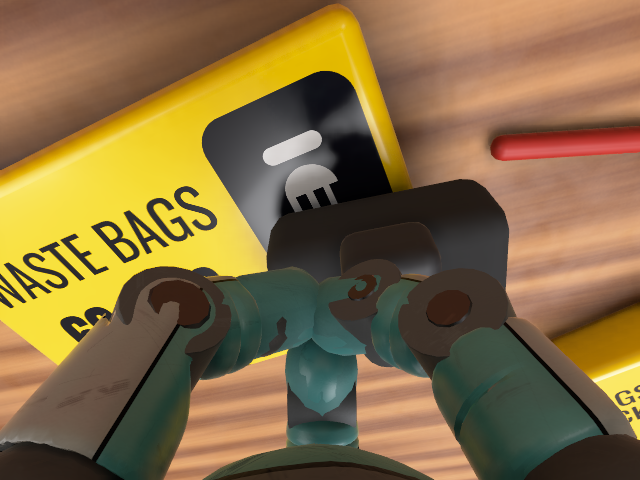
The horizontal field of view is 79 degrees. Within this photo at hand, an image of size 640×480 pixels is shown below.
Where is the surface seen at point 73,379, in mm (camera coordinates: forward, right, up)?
(60, -38, -22)

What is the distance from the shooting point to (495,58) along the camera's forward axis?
225mm

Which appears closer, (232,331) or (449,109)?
(232,331)

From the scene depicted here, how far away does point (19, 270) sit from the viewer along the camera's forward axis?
246 mm

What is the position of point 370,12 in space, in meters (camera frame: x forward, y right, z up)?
(0.211, 0.028, 0.124)

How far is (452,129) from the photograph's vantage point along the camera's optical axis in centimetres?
24.8

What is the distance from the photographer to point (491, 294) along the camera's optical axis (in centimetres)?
7.7

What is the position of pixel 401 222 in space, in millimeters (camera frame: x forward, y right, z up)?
(183, 38, 8)

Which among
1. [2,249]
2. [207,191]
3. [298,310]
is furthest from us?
[2,249]

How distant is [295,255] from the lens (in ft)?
0.608

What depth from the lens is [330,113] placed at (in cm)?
19.2

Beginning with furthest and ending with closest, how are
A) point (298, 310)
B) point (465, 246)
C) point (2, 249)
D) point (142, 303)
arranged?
point (2, 249) > point (465, 246) > point (298, 310) > point (142, 303)

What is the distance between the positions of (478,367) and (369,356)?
4.2cm

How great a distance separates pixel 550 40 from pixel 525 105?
1.43 inches

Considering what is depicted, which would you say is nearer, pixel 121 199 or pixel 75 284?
pixel 121 199

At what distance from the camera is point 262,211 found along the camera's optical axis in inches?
8.79

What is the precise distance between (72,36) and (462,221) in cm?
23.2

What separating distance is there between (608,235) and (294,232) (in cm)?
25.4

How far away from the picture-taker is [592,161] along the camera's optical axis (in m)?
0.262

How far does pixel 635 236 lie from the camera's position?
29.7 centimetres

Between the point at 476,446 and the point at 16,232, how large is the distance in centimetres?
26.8

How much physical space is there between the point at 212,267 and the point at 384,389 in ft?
0.814
